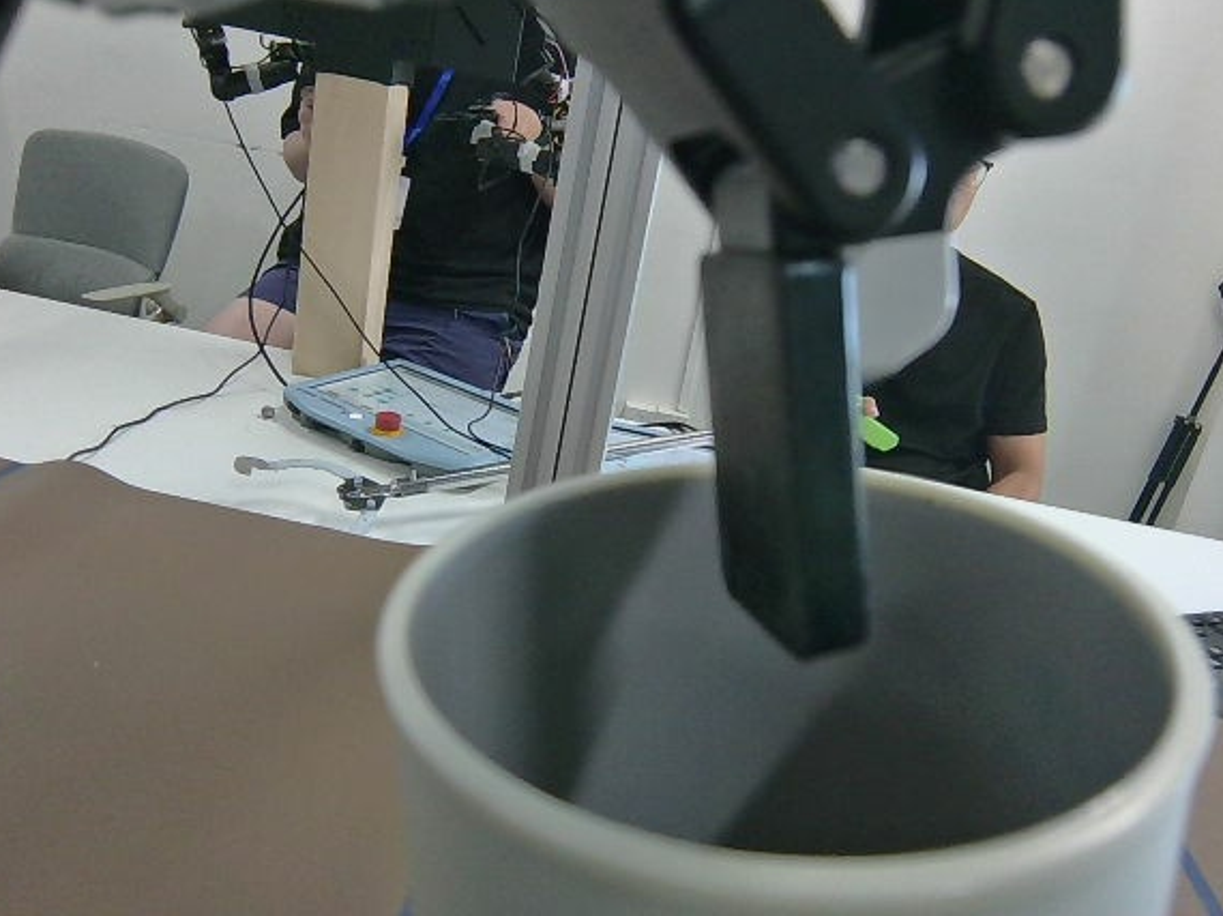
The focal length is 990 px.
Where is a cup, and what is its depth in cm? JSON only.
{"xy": [619, 754], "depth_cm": 14.4}
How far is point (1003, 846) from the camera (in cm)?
7.8
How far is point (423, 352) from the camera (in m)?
1.539
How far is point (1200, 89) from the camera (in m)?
2.296
